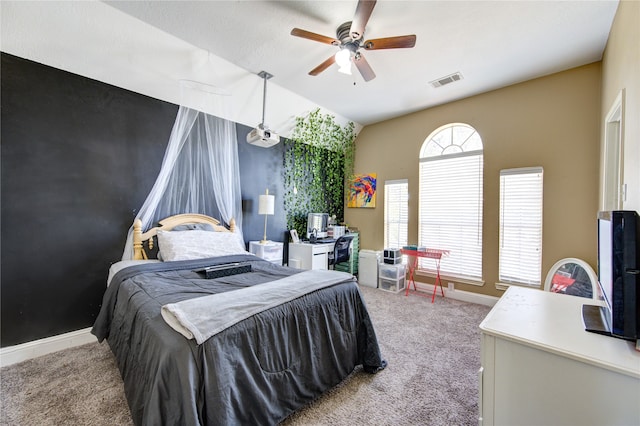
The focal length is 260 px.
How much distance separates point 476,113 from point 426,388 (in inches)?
139

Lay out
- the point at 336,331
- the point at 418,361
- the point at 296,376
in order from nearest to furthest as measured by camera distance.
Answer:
the point at 296,376, the point at 336,331, the point at 418,361

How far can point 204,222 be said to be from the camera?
3.20 metres

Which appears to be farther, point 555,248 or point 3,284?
point 555,248

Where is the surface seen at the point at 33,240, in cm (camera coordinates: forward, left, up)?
(225, 250, -24)

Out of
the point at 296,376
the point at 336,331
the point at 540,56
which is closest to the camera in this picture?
the point at 296,376

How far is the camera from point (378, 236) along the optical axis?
189 inches

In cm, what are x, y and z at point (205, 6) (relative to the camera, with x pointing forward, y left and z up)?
(208, 92, 167)

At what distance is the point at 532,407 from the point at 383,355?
1342 millimetres

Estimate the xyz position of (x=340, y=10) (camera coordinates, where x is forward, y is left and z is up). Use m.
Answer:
(2.11, -0.17, 1.65)

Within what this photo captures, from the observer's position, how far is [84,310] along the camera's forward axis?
250cm

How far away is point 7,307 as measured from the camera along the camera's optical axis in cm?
215

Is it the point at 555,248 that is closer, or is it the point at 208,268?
the point at 208,268

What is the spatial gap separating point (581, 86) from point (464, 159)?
1.37m

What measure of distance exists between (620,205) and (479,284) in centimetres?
200

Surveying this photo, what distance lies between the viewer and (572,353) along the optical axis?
3.24ft

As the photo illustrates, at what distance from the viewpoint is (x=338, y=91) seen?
3582 mm

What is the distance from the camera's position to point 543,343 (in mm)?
1051

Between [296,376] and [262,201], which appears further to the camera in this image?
[262,201]

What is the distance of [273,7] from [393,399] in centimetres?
307

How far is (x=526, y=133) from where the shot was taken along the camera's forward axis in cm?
328

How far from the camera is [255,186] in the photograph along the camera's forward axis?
3.98 m

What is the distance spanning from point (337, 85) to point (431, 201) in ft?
7.47
